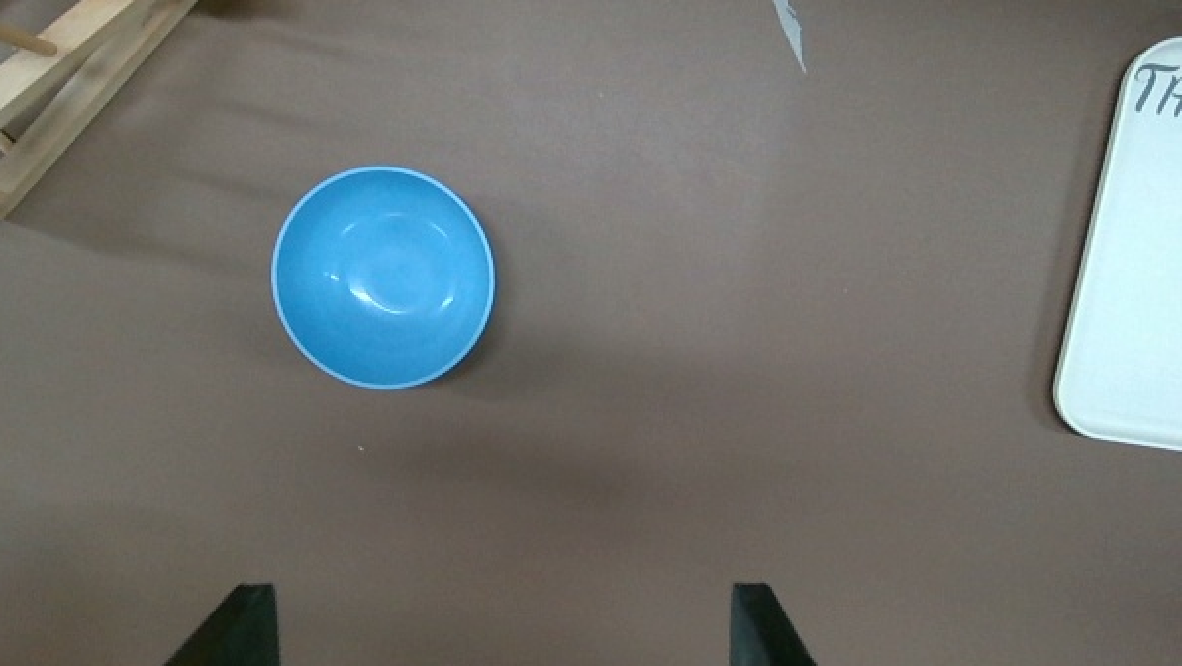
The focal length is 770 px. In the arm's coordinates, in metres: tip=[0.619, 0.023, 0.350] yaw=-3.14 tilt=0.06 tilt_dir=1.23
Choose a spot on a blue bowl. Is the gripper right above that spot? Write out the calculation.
Blue bowl: pixel (385, 278)
Spot straight below the gripper: (550, 326)
Offset right in the image ≈ -0.107 m
Offset up in the image ≈ 0.036 m
Image right, in the arm's axes = (cos(yaw), sin(yaw)) = (cos(-3.14), sin(-3.14)) = (-1.000, -0.002)
Image up, in the arm's axes = (-sin(yaw), cos(yaw)) = (0.002, -1.000)
Move = offset right × image right + offset up × image up = -0.107 × (-1.000, -0.002) + 0.036 × (0.002, -1.000) = (0.107, -0.036) m
Target = tip + move = (0.619, 0.023) + (0.107, -0.036) = (0.726, -0.013) m
Distance to move = √(0.107² + (-0.036)²) = 0.113 m
Lined up (within 0.02 m)? 0.113 ≥ 0.02, so no
